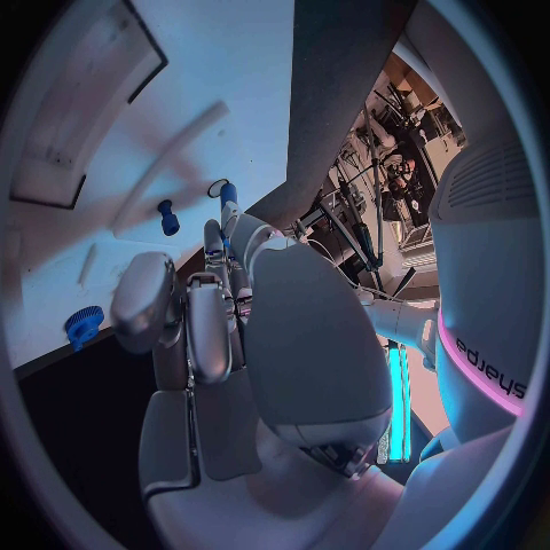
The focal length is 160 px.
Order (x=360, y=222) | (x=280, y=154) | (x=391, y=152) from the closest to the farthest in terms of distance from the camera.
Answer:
(x=280, y=154), (x=360, y=222), (x=391, y=152)

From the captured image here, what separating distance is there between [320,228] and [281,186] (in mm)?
1288

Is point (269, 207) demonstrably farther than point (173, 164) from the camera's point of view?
Yes

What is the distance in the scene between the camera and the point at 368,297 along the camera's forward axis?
423 mm

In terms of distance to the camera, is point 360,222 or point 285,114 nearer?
point 285,114

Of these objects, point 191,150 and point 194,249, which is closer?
point 191,150

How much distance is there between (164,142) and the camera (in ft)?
0.211

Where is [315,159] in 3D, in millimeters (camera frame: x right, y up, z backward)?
(75, 154, -227)

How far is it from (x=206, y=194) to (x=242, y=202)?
0.075 meters

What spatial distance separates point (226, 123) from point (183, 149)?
31 millimetres

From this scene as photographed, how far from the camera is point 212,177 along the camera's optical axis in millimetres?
117

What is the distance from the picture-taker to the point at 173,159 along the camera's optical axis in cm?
7.7

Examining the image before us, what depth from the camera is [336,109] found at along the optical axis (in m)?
0.131

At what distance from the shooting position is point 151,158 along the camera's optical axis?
0.066m

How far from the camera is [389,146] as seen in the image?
5.016 ft

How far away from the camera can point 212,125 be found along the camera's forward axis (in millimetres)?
76

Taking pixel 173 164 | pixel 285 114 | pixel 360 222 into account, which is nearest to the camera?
pixel 173 164

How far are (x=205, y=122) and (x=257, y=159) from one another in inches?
3.01

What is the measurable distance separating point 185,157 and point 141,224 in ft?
0.196

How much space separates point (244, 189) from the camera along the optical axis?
17.6cm

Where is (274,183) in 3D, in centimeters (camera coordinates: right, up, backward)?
(0.5, 10.8, -21.6)

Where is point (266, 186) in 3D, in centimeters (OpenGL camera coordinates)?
(-0.7, 10.1, -20.8)

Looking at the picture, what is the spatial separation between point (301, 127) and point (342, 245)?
4.561ft
